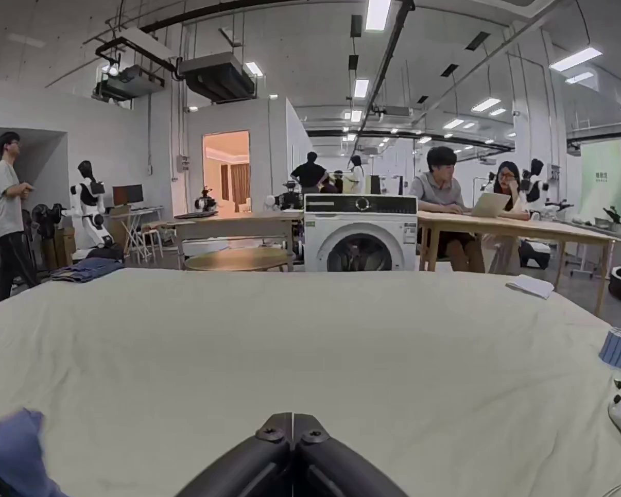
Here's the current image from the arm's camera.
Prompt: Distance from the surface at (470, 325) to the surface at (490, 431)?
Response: 336 mm.

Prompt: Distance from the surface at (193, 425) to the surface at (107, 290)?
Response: 750 mm.

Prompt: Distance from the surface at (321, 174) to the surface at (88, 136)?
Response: 4431 mm.

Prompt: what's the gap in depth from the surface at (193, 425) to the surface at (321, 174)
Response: 5090 mm.

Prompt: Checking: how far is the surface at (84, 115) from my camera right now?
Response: 3964 mm.

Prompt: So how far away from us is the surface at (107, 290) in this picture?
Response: 813 mm.

